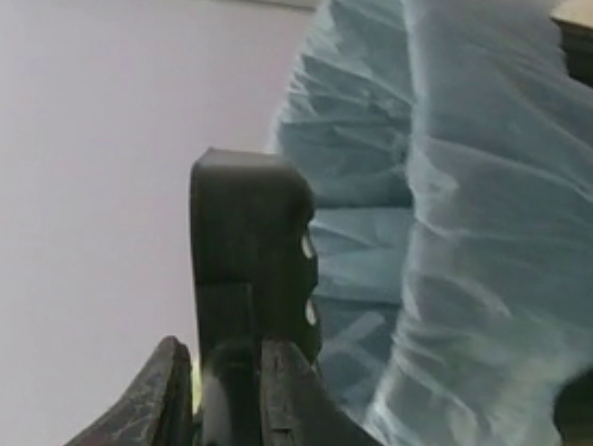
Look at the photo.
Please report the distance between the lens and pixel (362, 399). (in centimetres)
44.2 centimetres
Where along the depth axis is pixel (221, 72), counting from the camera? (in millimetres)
761 millimetres
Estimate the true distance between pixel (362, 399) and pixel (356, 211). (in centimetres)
10.9 centimetres
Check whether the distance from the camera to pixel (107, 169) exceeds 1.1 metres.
no
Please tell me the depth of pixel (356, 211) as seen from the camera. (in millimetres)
488 millimetres
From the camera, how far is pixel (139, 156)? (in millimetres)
736 millimetres
